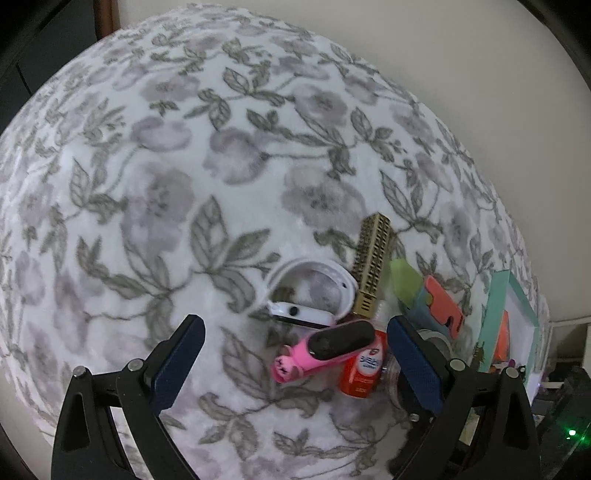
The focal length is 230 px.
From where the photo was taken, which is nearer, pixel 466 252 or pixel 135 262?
pixel 135 262

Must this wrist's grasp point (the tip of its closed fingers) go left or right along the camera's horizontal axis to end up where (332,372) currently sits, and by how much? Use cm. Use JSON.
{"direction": "right", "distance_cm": 2.9}

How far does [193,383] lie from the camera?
0.127 metres

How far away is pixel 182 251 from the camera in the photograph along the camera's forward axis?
0.145 metres

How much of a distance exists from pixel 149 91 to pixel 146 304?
0.224 metres

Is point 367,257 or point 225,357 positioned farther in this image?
point 367,257

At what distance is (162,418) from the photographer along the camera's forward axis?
0.113 metres

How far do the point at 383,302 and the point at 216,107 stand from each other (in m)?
0.233

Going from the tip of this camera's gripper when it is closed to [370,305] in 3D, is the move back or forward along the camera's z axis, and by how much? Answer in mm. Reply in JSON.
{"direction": "forward", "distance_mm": 19}

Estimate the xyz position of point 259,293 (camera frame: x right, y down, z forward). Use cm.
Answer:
(-2.4, 2.7, 15.2)

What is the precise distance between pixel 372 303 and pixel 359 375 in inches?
2.07

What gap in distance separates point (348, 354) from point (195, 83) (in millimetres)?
283

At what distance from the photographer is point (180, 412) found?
11.8 cm

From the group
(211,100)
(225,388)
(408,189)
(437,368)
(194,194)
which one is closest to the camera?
(437,368)

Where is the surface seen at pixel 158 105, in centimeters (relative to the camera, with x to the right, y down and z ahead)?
(-13.8, -15.0, 16.2)

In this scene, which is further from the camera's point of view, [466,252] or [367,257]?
[466,252]

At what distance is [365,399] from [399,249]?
0.134 metres

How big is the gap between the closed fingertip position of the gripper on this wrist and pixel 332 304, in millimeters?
44

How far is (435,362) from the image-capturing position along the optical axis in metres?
0.067

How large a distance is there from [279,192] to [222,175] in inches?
1.86

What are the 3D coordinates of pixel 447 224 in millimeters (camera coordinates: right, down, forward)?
(174, -33, 214)

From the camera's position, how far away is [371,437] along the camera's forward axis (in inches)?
5.76

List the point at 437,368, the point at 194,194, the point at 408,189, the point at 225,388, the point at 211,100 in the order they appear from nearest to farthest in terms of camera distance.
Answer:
1. the point at 437,368
2. the point at 225,388
3. the point at 194,194
4. the point at 211,100
5. the point at 408,189

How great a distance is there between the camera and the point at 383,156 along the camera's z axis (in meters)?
0.210

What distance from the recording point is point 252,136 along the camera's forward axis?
0.582ft

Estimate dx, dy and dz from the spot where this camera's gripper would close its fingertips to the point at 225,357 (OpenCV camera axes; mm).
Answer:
(-47, 36, 7)

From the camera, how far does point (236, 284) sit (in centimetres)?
15.0
